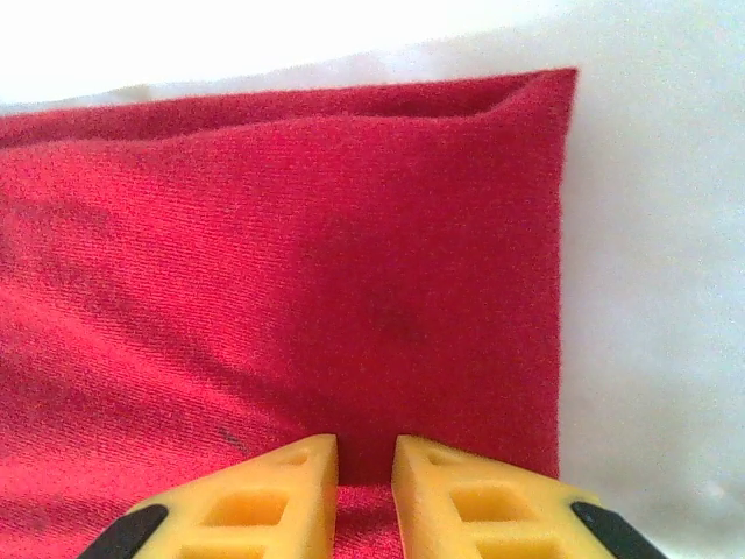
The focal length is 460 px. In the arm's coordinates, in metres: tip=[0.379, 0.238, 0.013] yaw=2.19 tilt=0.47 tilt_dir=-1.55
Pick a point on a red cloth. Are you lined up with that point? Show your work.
Red cloth: pixel (241, 274)
Where the gripper would land: (375, 457)
Gap right in the picture ≈ -0.025 m
Gap up in the picture ≈ 0.037 m
Picture right, in the arm's axes = (cos(yaw), sin(yaw)) = (cos(2.19), sin(2.19)) = (-0.580, 0.814)
Picture up, in the arm's axes = (-sin(yaw), cos(yaw)) = (-0.814, -0.580)
Move = gap right * picture right + gap up * picture up = -0.025 * (-0.580, 0.814) + 0.037 * (-0.814, -0.580) = (-0.016, -0.042) m
Target = tip + move = (0.379, 0.238) + (-0.016, -0.042) = (0.363, 0.196) m
Length of the move = sqrt((-0.016)^2 + (-0.042)^2) = 0.045 m
Lined up (within 0.02 m)? 0.045 >= 0.02, so no
